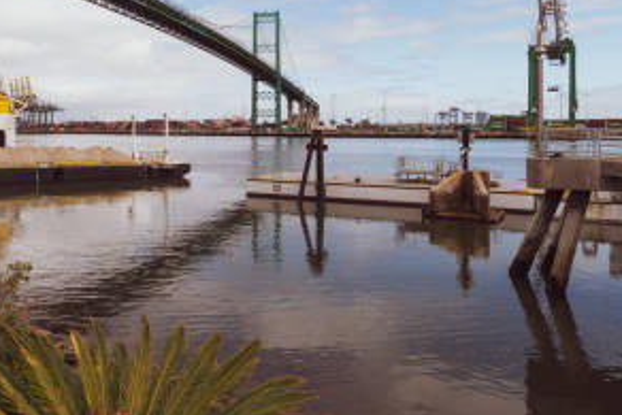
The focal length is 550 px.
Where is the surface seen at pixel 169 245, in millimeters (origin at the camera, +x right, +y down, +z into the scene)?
(-6041, 1549, 22840)

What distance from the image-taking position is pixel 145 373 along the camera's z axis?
154 inches

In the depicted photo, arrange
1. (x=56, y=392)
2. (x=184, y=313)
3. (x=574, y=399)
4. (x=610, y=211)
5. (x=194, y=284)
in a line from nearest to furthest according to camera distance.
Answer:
1. (x=56, y=392)
2. (x=574, y=399)
3. (x=184, y=313)
4. (x=194, y=284)
5. (x=610, y=211)

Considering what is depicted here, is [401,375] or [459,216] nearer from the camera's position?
[401,375]

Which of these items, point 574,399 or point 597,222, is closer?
point 574,399

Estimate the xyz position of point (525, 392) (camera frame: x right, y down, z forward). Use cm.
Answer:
(358, 313, 1092)

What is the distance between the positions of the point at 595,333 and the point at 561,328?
674 millimetres

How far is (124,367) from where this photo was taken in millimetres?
3988

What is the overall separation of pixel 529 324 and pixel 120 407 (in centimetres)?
1304

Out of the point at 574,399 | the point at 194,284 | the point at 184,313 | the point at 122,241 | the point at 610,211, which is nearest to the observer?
the point at 574,399

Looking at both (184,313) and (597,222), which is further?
(597,222)

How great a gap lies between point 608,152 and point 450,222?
12745mm

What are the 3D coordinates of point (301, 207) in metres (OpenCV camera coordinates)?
(-0.84, -0.15, 34.24)

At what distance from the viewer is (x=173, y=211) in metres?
32.8

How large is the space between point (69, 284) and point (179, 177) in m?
34.5

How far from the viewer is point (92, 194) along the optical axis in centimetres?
3906

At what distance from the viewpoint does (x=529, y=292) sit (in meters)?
17.8

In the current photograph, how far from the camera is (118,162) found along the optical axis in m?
46.8

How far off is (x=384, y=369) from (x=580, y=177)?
8.80 m

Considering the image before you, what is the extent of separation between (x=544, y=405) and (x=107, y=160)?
4323 cm

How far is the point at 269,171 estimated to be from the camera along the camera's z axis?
62414 millimetres

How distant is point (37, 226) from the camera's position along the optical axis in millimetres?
25564

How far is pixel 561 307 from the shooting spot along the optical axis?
1649cm
